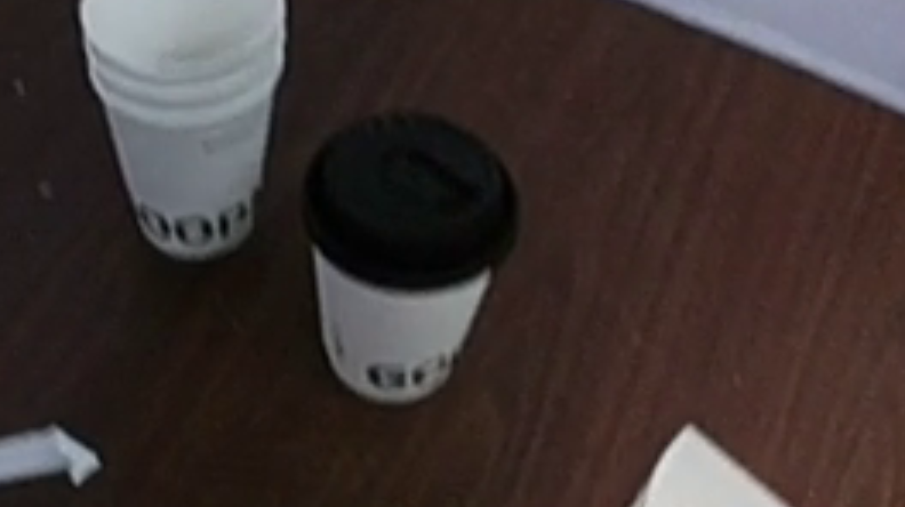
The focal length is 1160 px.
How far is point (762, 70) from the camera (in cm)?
69.8
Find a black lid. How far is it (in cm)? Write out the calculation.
Location: (406, 196)
Edges: (306, 202), (515, 202)
Span in the image = 515 - 306 = 209 px
True span ≈ 8.3 cm
Distance from the camera = focal length · true span / span in the image = 1160 · 8.3 / 209 = 46.1 cm
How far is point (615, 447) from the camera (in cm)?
53.6
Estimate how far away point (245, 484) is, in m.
0.513
